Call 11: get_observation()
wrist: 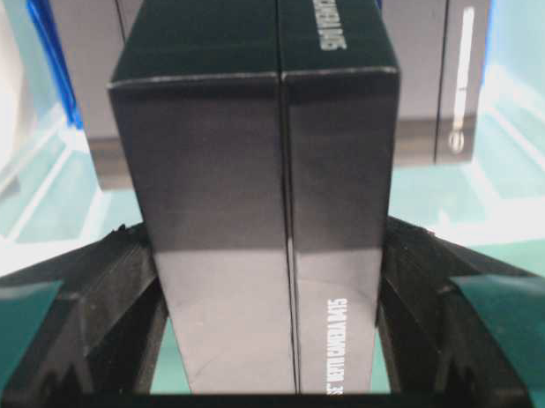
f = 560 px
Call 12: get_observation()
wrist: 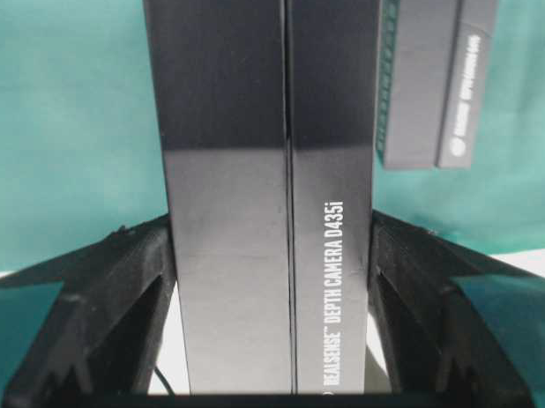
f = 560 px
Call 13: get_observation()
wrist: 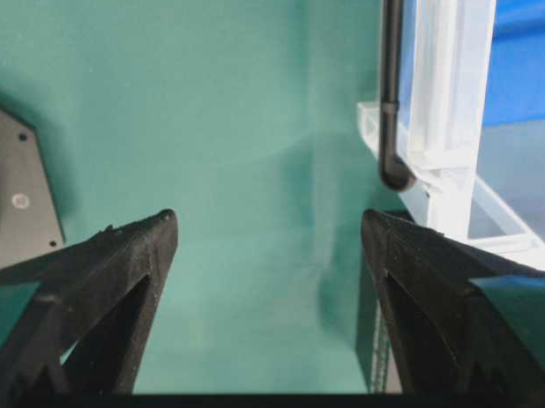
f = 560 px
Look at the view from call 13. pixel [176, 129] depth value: 371 millimeters
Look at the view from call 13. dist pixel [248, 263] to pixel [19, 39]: 218 millimeters
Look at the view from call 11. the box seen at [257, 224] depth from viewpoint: 117 millimeters
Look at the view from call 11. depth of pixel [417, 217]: 286 millimeters
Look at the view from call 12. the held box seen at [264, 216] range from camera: 150 millimeters
